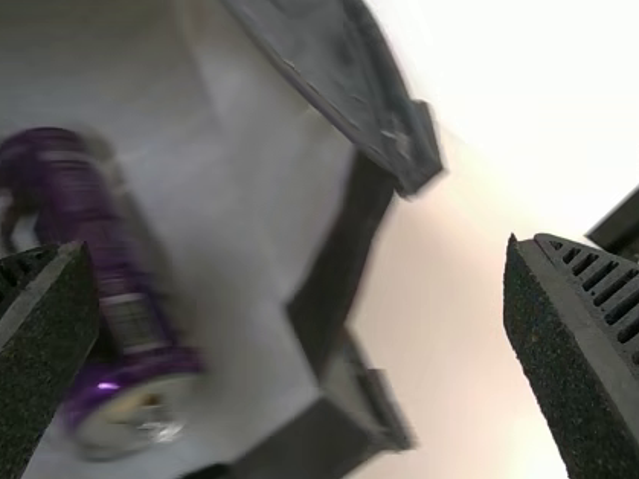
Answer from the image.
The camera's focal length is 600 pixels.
> Let me know the depth of the can at x=86, y=209. Round it.
0.26 m
> What's the depth of pixel x=26, y=350 in this frame? Round it.
0.09 m
> In this image, which is closer: pixel x=160, y=121 or pixel x=70, y=444?
pixel x=70, y=444
> Estimate the distance that separates pixel x=563, y=163 and pixel x=406, y=348. Round it.
0.17 m
> Work out whether pixel x=406, y=348 or pixel x=540, y=212 is the more distant one.
pixel x=540, y=212
> need distance the can at x=86, y=209 to pixel x=160, y=121
Round it.
0.12 m
> Estimate the distance between the camera and pixel x=134, y=69. Round it.
0.38 m
